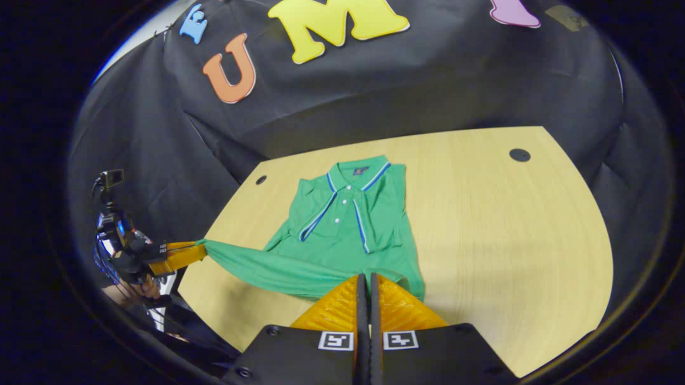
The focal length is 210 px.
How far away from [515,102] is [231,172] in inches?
50.37

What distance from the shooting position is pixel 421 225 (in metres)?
0.34

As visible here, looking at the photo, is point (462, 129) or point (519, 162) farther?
point (462, 129)

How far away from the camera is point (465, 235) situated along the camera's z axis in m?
0.28

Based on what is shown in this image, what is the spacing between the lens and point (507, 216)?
26.5 centimetres

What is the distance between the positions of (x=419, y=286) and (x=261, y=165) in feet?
2.80

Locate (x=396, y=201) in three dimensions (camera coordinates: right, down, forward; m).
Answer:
(0.110, 0.020, 0.404)

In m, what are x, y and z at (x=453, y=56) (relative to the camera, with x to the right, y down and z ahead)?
(0.253, -0.375, 0.325)

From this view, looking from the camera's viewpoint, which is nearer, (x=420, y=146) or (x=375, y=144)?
(x=420, y=146)

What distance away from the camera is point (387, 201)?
0.42 metres

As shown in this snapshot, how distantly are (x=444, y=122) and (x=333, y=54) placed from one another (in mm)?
386

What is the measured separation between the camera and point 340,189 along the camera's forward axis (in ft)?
1.67

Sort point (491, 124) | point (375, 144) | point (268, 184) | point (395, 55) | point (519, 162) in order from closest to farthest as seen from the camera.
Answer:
point (519, 162), point (395, 55), point (491, 124), point (375, 144), point (268, 184)

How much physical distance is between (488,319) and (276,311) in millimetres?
360

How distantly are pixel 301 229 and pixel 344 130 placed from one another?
387mm

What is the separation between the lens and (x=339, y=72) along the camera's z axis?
474mm

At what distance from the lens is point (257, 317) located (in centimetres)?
31.2

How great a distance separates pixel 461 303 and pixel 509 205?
0.22 meters

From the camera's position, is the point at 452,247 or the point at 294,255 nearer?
the point at 452,247

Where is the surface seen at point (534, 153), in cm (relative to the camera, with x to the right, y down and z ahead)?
(46.1, -10.7, 31.7)

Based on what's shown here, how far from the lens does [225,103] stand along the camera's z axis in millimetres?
677

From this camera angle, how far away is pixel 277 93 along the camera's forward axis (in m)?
0.58

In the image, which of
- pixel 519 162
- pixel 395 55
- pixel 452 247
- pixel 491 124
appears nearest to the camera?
pixel 452 247
